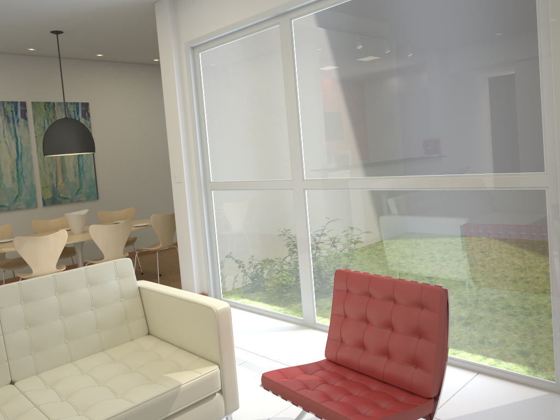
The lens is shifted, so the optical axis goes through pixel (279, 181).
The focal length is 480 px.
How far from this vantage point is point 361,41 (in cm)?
350

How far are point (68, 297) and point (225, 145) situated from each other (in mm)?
2311

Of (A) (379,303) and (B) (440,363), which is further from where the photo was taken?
(A) (379,303)

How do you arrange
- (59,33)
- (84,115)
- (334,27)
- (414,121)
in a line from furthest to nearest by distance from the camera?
1. (84,115)
2. (59,33)
3. (334,27)
4. (414,121)

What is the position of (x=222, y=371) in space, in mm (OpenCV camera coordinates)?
(-298, 990, 2521)

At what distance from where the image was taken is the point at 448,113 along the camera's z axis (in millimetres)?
3095

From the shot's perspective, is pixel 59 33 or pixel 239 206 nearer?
pixel 239 206

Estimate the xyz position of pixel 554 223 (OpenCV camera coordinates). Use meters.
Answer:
(1.53, 0.23, 2.71)

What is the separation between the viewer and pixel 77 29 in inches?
231

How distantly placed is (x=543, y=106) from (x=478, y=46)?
53cm

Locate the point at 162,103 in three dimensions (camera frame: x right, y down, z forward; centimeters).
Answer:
(-204, -135, 839)

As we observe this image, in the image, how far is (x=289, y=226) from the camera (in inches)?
166

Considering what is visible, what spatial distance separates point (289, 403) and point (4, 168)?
5555 mm

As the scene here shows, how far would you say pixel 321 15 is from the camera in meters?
3.74

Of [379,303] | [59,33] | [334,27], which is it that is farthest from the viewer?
[59,33]

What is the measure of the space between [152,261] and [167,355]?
5.03 meters

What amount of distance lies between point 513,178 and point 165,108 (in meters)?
3.53

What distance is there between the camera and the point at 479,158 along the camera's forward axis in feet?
9.78

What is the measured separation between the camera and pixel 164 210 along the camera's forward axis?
839 cm

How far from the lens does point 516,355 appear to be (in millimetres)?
2940

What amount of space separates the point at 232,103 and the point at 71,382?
2845mm

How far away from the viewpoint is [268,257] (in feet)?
14.6

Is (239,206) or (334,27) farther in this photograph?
(239,206)
